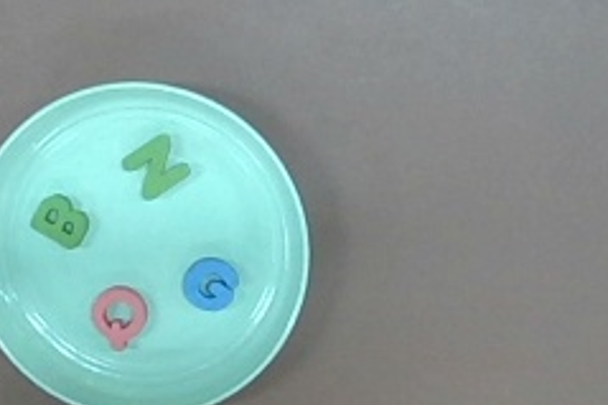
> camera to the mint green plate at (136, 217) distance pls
Around 58.7cm.
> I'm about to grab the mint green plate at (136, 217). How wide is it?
19.7cm or so.
